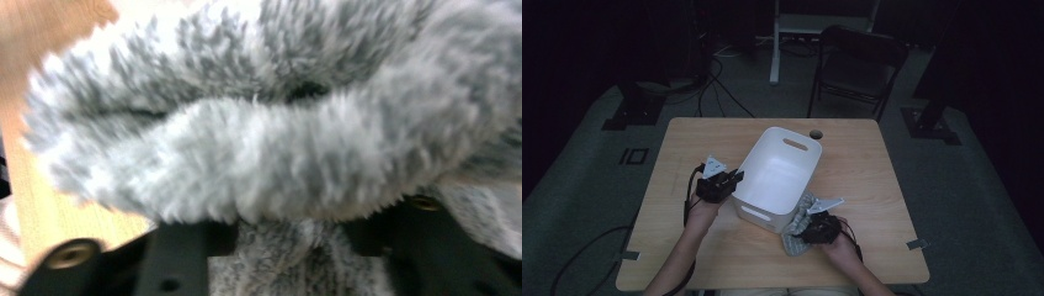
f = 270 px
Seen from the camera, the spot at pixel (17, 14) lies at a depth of 11.3 in.
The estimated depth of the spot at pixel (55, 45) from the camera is 9.5 in.
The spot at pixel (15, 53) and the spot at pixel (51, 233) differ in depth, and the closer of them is the spot at pixel (51, 233).
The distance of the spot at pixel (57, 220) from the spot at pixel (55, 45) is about 6.7 in.
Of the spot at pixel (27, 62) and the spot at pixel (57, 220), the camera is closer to the spot at pixel (57, 220).
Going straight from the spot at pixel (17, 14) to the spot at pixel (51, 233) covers 10.5 in.
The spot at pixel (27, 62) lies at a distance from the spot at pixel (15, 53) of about 1.1 in.
